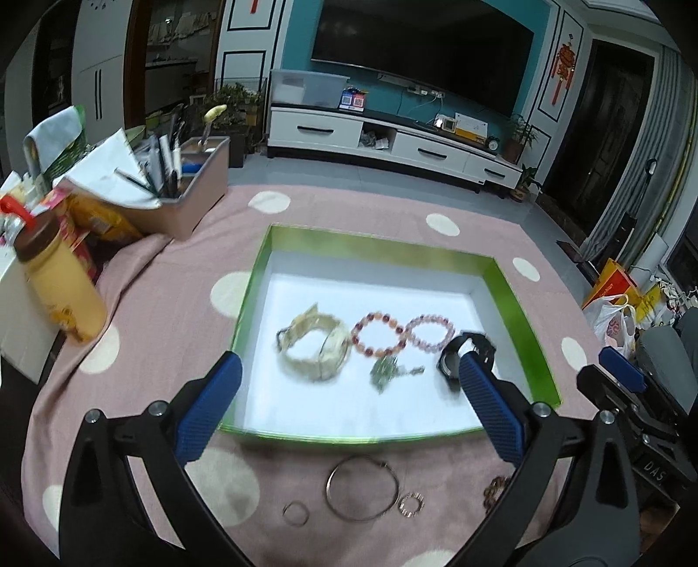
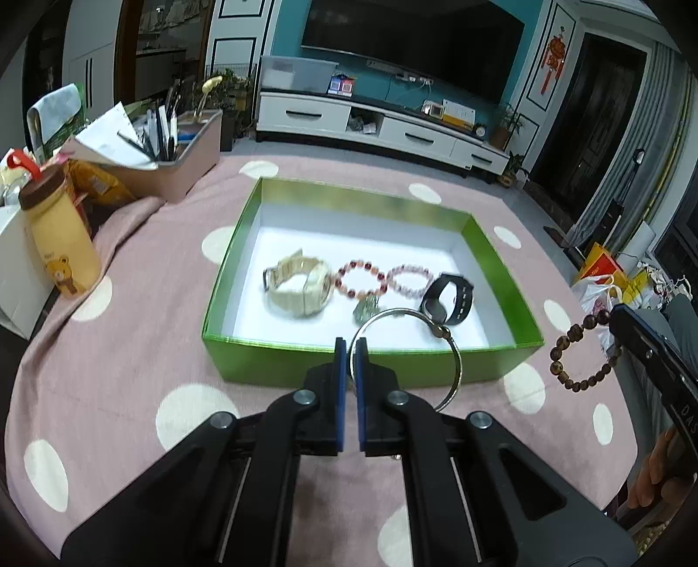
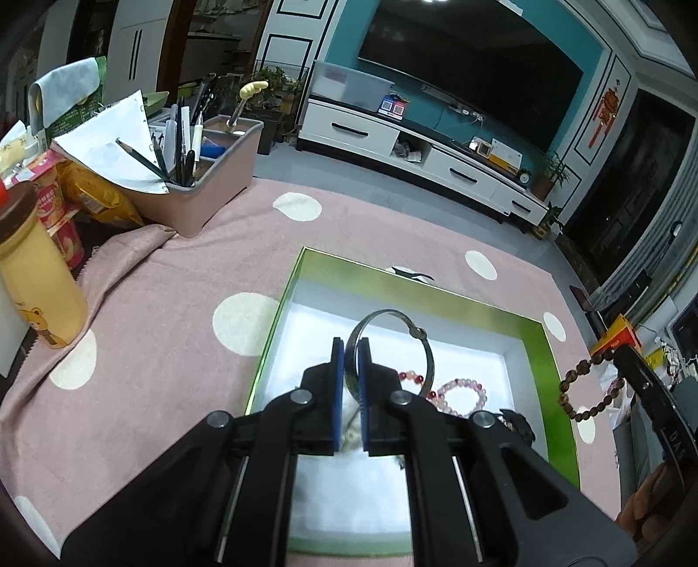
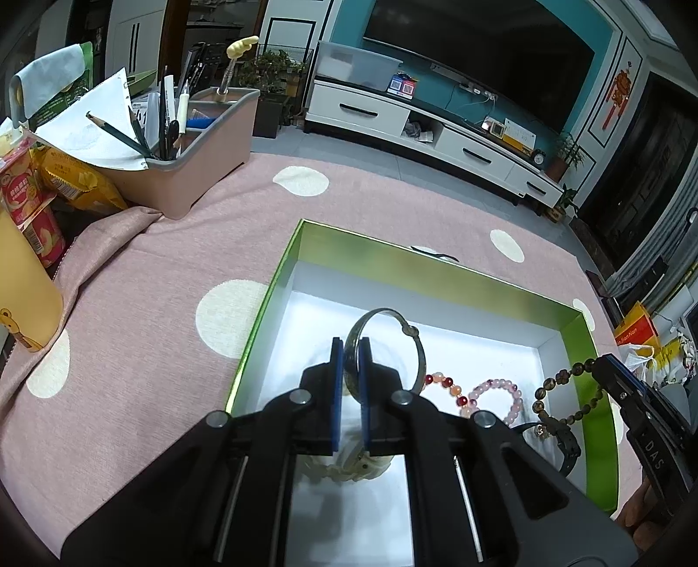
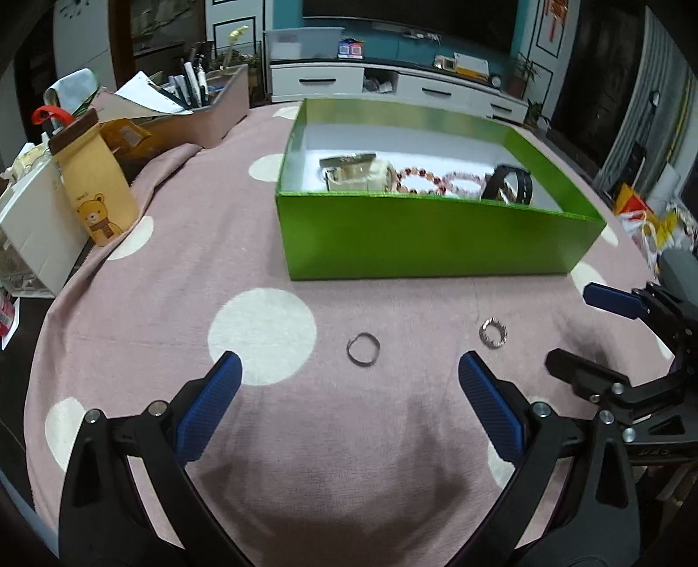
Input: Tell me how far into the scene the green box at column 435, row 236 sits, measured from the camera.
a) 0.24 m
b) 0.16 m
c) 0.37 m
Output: b)
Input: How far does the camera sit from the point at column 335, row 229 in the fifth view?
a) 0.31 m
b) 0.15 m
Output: b)
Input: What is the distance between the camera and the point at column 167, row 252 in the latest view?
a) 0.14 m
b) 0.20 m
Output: b)
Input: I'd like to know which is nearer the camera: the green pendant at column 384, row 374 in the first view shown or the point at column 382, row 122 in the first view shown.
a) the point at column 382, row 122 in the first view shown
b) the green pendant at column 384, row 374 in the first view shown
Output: b)
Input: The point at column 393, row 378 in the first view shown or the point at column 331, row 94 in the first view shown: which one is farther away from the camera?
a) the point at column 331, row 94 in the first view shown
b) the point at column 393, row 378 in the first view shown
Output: a)
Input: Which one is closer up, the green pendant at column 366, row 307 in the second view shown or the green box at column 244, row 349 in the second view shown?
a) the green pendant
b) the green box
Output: b)
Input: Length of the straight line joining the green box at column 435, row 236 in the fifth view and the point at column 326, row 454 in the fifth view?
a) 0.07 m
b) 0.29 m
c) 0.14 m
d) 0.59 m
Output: c)
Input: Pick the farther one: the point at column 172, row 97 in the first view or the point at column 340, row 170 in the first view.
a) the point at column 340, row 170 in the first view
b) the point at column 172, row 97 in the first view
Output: b)
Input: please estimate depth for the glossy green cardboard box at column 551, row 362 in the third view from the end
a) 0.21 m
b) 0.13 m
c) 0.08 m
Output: a)
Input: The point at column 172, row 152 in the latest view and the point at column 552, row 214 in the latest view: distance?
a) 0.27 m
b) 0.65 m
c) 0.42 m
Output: c)
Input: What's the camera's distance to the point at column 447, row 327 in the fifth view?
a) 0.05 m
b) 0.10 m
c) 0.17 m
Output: c)
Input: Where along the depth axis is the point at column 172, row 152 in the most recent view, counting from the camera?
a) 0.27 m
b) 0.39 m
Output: a)
